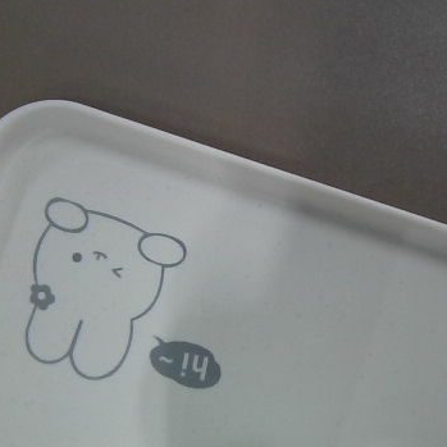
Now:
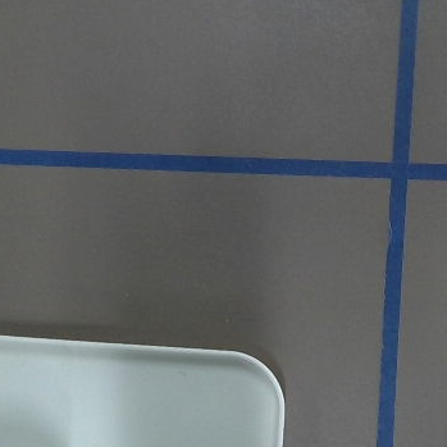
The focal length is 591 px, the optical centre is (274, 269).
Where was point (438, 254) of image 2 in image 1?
out of view
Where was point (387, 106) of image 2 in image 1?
out of view
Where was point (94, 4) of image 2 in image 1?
out of view
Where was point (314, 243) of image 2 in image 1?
out of view
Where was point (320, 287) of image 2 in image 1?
out of view
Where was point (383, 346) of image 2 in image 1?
out of view
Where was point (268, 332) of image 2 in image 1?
out of view
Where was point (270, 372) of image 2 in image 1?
out of view
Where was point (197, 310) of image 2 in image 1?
out of view
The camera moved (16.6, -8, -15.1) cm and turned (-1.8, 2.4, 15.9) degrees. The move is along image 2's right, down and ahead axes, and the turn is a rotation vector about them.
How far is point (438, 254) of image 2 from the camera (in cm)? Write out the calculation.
Match in image 1: out of view, so can't triangulate
Estimated depth ~ 35.9 cm
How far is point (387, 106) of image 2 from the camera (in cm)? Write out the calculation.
Match in image 1: out of view, so can't triangulate
Estimated depth ~ 35.9 cm
